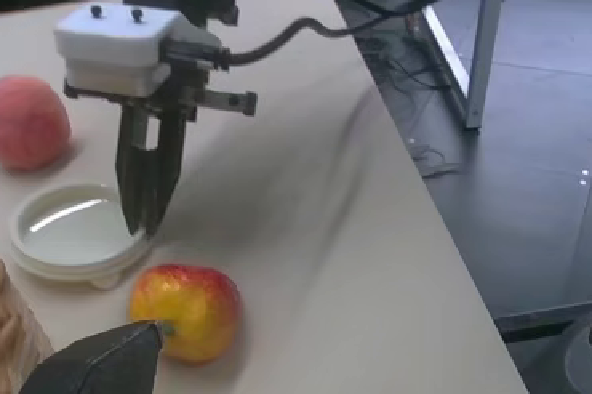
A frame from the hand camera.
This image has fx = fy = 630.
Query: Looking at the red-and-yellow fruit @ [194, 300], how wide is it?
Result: about 5.4 centimeters
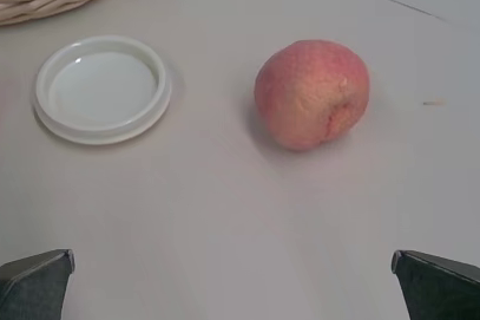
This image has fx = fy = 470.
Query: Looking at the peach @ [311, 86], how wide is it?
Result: about 6.0 centimeters
